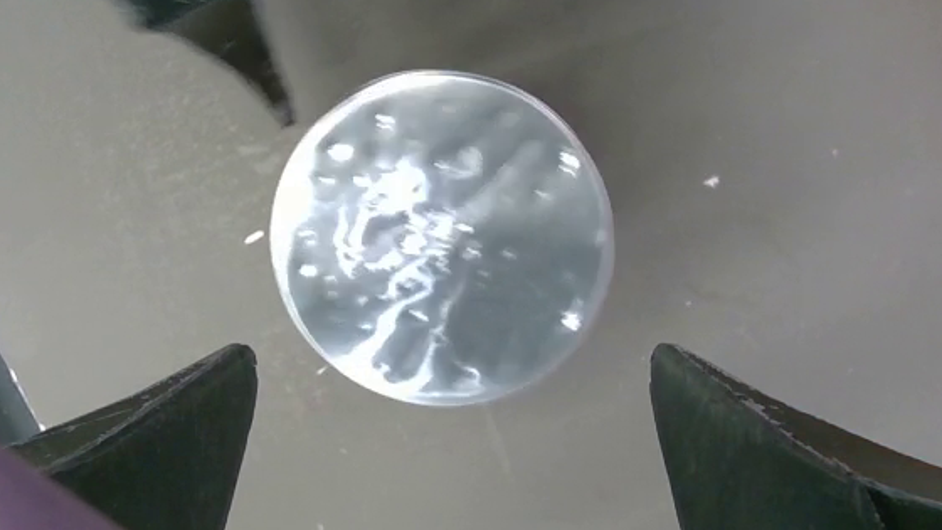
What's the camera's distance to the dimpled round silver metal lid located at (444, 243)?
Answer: In this image, the depth of the dimpled round silver metal lid located at (444, 243) is roughly 16.1 cm.
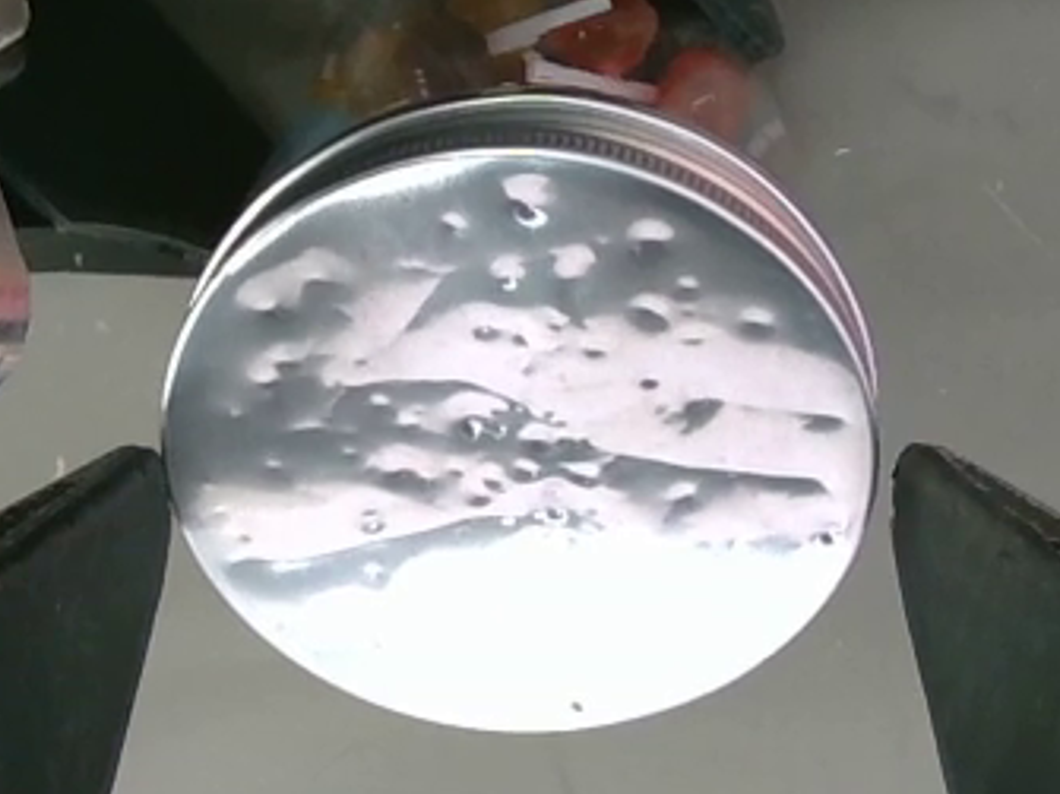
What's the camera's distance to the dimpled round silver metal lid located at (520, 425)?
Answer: In this image, the depth of the dimpled round silver metal lid located at (520, 425) is roughly 14.3 cm.
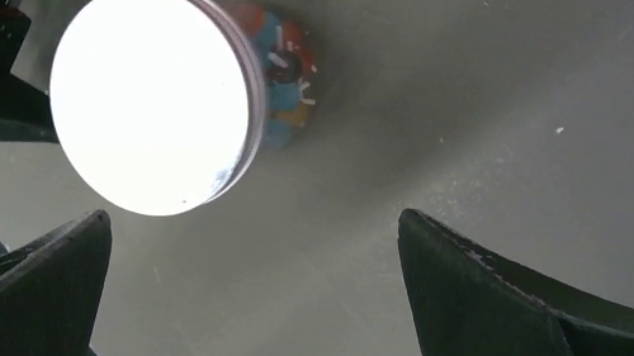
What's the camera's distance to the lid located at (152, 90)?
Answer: In this image, the depth of the lid located at (152, 90) is roughly 17.6 cm.
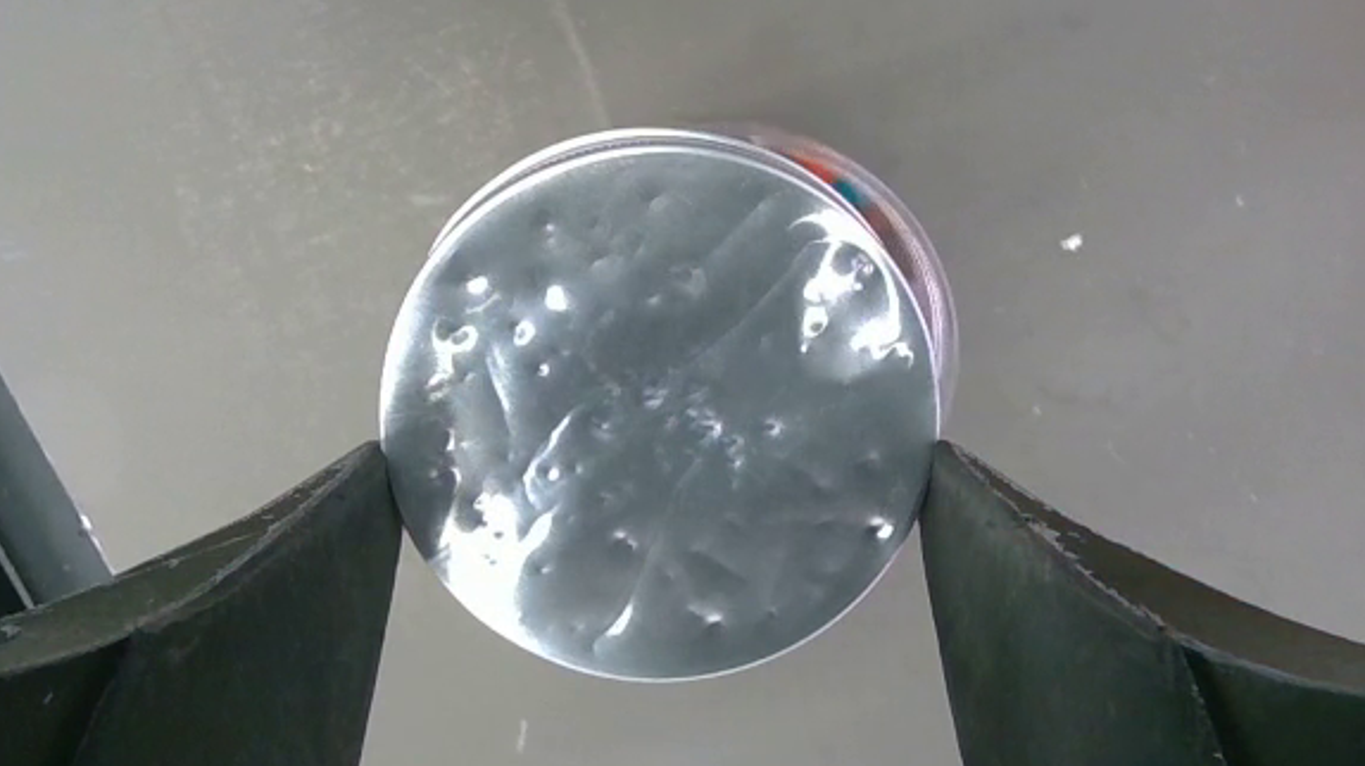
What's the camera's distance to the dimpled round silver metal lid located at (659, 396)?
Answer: In this image, the depth of the dimpled round silver metal lid located at (659, 396) is roughly 13.6 cm.
